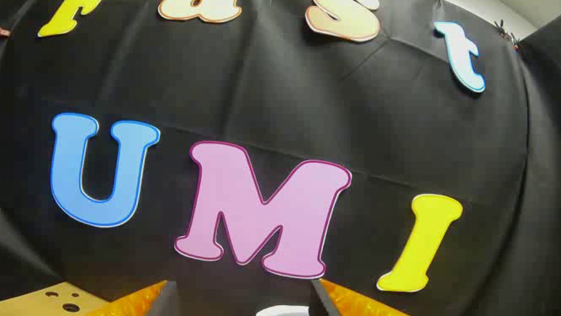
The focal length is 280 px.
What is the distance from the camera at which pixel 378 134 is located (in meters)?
0.61

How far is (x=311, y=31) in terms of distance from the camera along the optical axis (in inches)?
24.23

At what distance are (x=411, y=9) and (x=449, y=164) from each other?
53.1cm

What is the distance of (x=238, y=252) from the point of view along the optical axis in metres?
0.57

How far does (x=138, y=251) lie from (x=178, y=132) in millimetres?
353

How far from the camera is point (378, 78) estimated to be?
617 mm

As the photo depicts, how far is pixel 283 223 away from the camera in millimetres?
577

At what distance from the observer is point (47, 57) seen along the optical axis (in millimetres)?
533

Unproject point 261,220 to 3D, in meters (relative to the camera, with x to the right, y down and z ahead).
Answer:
(-0.038, 0.154, 0.573)

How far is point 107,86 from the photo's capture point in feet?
1.87

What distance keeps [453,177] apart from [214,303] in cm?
73.0

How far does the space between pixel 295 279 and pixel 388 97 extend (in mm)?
549

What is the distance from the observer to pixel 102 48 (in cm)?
57.0

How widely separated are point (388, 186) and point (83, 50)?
917 mm

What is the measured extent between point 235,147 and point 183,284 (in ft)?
1.34

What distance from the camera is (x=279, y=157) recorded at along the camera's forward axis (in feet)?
1.92

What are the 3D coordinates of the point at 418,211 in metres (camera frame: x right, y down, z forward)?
(0.355, 0.147, 0.611)

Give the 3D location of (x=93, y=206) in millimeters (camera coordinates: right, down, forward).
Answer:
(-468, 136, 552)
